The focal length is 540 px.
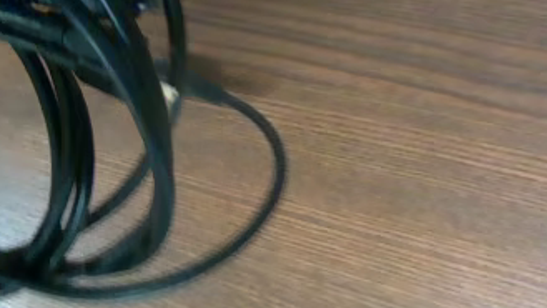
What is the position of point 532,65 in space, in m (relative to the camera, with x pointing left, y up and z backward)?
(-0.115, 0.039, -0.254)

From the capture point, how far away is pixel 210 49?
11.56 inches

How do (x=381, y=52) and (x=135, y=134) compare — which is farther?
(x=135, y=134)

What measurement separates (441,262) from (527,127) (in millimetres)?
72

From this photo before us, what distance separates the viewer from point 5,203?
32.2 centimetres

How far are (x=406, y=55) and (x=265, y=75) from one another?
71 mm

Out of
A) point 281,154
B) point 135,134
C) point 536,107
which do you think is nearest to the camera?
point 536,107

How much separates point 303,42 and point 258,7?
0.032m

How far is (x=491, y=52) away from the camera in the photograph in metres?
0.258

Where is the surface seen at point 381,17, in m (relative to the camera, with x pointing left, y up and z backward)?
(-0.052, 0.067, -0.272)

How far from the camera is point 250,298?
11.02 inches

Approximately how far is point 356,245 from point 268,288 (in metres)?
0.050

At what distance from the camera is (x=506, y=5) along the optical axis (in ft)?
0.846

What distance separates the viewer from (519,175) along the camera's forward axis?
25.2 cm

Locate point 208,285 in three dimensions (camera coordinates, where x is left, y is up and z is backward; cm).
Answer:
(3.5, -7.0, -28.6)

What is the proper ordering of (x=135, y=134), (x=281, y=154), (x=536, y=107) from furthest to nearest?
1. (x=135, y=134)
2. (x=281, y=154)
3. (x=536, y=107)

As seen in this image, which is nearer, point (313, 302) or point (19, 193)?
point (313, 302)

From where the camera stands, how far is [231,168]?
0.286 metres

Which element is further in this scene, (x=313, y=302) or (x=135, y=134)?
(x=135, y=134)

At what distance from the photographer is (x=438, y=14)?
0.265 meters

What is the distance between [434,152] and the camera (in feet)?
0.859

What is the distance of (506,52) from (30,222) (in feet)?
0.903
